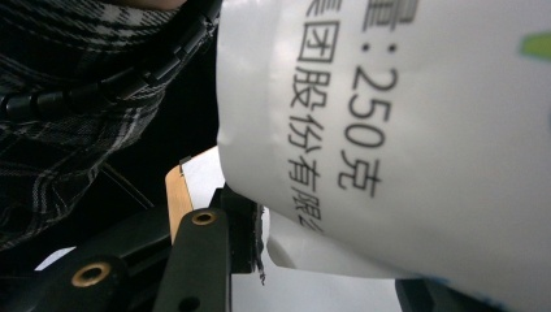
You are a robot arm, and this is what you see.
Depth estimate for pixel x=350, y=281, please. Measure in cm. Answer: 18.6 centimeters
Distance from camera to pixel x=365, y=294 minus distance to pixel x=165, y=56: what is it, in cm? Answer: 7.1 centimeters
Estimate depth: pixel x=268, y=273. Measure in cm. Answer: 21.2 centimeters
I need to know which of pixel x=307, y=277 and pixel x=57, y=98 is farther from the camera. Answer: pixel x=307, y=277
Guess how far pixel x=89, y=243 is from the lens. Measure in cm. Answer: 40.8 centimeters
Say how far pixel x=89, y=243 is from pixel x=57, y=98. Measure in cm. Answer: 38.9 centimeters
